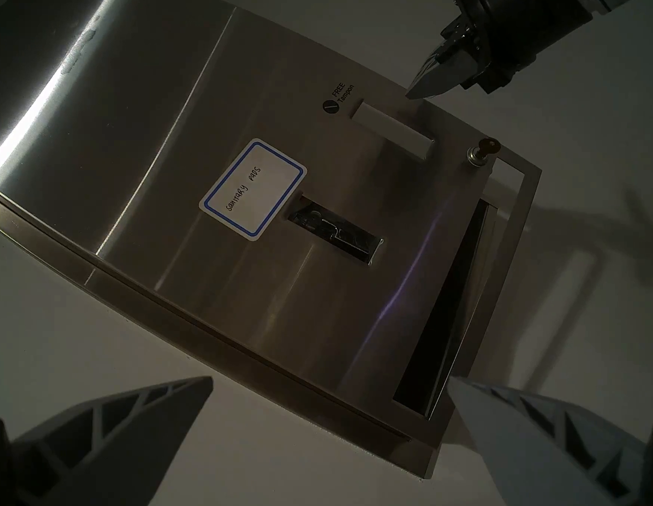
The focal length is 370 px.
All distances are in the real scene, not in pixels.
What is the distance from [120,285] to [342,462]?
0.241m

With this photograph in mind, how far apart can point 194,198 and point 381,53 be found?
1.438ft

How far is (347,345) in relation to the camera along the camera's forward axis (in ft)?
0.973

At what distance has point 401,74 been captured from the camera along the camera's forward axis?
58.0 cm

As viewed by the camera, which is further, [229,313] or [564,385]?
[564,385]

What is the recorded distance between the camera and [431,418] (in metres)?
0.283

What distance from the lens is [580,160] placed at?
57.5cm

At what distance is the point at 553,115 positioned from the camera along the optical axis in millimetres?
579

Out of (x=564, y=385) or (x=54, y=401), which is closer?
(x=54, y=401)

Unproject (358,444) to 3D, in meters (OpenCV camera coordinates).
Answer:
(0.026, 0.153, 0.275)

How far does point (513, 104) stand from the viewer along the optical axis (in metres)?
0.582

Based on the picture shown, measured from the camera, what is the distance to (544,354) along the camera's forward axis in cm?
40.7

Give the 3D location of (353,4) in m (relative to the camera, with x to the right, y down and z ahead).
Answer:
(0.045, -0.418, 0.589)

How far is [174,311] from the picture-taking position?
11.30 inches

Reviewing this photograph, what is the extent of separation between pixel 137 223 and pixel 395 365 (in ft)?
0.825

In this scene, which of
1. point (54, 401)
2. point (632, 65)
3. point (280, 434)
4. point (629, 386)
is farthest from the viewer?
point (632, 65)

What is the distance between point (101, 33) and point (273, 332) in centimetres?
37.2

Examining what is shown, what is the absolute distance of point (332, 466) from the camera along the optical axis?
29.0cm

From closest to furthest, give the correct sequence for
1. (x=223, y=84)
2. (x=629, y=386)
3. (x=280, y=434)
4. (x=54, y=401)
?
(x=54, y=401) → (x=280, y=434) → (x=223, y=84) → (x=629, y=386)

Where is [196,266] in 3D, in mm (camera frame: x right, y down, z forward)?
(-108, 10, 297)

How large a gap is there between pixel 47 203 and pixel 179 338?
17.1 centimetres

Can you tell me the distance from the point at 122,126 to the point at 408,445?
0.385 meters

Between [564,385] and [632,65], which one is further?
[632,65]
